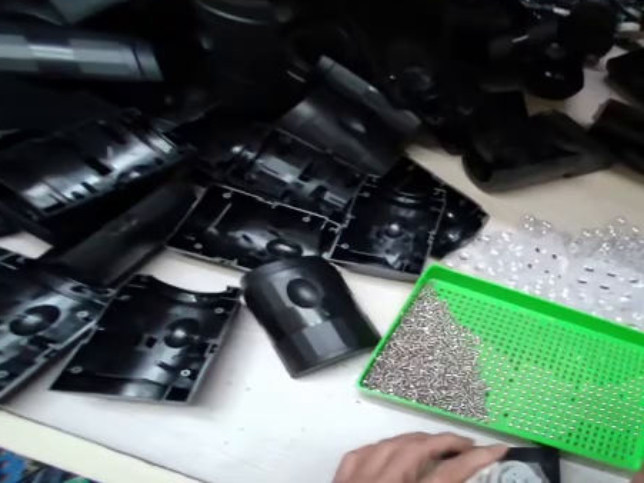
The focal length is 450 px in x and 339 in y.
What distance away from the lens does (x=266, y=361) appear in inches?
14.64

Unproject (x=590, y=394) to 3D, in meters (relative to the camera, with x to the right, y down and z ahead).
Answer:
(0.212, 0.165, 0.311)

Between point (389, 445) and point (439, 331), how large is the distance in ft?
0.43

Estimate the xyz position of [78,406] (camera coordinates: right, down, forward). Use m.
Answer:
(-0.148, 0.143, 0.350)

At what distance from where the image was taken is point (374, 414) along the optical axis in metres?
0.34

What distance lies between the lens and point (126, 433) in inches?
13.43

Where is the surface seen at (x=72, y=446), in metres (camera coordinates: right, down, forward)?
(-0.149, 0.173, 0.338)

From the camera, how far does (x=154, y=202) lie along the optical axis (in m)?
0.41

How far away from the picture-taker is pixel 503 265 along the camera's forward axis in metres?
0.40

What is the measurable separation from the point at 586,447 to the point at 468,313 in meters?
0.17

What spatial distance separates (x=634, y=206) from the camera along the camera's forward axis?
18.24 inches

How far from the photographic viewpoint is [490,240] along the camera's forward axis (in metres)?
0.42

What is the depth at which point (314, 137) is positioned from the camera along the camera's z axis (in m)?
0.44

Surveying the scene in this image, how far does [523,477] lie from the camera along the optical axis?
24.1cm
